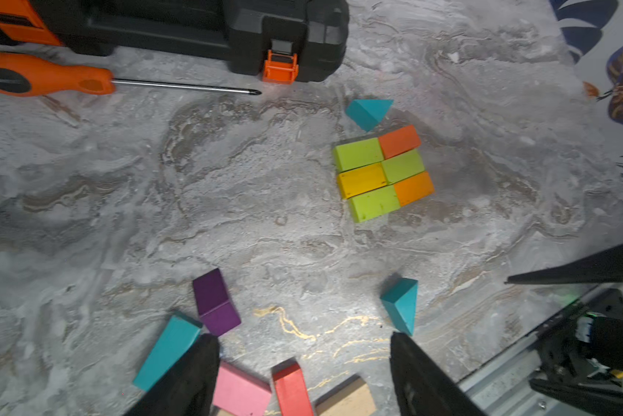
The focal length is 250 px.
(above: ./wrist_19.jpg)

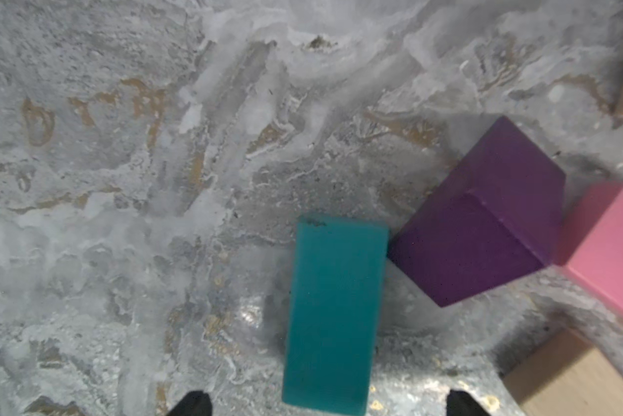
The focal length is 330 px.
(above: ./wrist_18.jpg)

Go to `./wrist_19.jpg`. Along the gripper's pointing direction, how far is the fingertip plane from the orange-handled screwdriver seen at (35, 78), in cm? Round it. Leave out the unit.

18

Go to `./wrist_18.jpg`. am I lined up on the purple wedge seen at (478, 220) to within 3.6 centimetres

no

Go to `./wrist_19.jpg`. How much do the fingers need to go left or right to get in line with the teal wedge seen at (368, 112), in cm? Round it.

8 right

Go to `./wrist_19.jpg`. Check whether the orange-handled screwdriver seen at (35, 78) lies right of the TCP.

no

